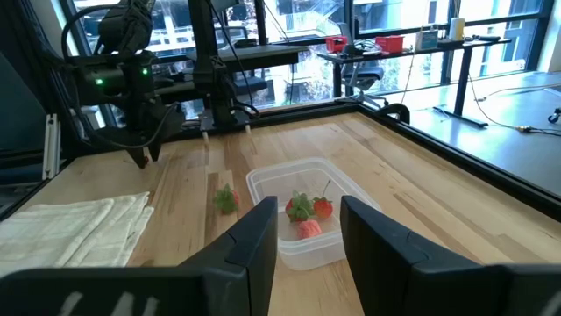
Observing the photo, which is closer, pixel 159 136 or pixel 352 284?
pixel 352 284

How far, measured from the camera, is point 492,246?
0.311 meters

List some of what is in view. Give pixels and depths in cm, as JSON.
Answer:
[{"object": "tupperware", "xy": [303, 230], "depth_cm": 35.9}]

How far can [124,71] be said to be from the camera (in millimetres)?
450

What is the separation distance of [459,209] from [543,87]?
178.94 inches

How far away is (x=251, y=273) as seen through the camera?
2.41 inches

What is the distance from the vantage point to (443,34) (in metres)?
2.613

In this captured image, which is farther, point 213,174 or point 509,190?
point 213,174

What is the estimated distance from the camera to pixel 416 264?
0.058 m

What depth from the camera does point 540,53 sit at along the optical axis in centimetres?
388.7

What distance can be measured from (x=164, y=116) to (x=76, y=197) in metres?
0.208

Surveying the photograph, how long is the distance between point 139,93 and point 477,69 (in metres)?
4.457

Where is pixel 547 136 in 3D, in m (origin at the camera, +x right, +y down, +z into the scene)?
(2.218, -0.188, 2.387)

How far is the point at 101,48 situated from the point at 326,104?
1.851 ft

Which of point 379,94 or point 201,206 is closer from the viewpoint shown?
point 201,206

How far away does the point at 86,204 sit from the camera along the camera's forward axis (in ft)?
1.435

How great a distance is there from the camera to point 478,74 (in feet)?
12.452

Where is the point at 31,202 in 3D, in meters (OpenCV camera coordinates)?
(-0.445, 0.076, 0.494)
